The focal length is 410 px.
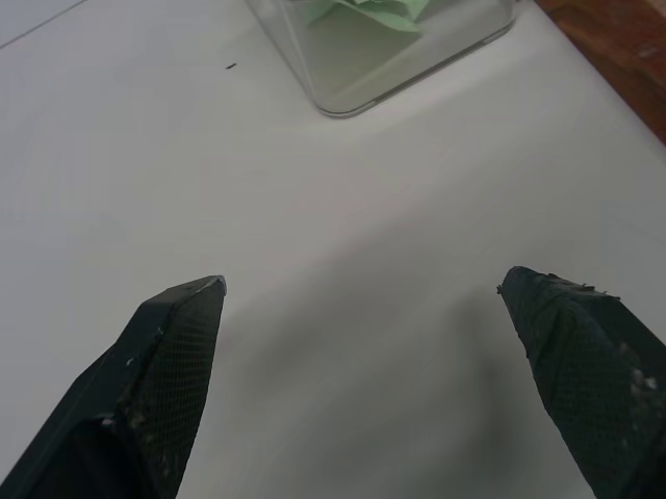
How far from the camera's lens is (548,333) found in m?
0.081

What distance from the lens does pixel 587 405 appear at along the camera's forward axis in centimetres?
7.0

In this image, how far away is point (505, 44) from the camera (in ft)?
0.561

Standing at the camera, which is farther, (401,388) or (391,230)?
(391,230)

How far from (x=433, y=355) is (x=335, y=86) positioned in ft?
0.361

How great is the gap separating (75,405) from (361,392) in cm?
7.8

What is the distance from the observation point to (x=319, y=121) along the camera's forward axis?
172 millimetres

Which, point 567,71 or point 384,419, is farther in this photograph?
point 567,71

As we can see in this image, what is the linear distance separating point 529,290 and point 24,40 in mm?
306

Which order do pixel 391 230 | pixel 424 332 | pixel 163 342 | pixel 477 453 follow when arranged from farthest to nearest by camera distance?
pixel 391 230, pixel 424 332, pixel 477 453, pixel 163 342

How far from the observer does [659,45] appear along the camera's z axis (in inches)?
5.77

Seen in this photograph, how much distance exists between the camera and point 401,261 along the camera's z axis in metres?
0.140

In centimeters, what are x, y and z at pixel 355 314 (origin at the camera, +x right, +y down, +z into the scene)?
(0.7, 2.0, 13.3)

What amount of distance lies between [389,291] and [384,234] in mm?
22

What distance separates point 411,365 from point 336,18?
12.8cm

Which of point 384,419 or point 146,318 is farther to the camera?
point 384,419

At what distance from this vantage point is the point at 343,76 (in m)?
0.162

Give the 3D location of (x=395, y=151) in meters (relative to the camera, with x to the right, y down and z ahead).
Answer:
(0.025, -0.041, 0.162)

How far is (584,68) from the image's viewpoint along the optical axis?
16.1 cm

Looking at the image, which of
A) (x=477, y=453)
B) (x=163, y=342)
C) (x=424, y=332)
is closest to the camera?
(x=163, y=342)

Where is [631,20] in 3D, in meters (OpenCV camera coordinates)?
(0.114, -0.090, 0.153)

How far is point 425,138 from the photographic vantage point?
0.162 m

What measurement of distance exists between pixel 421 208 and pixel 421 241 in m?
0.014
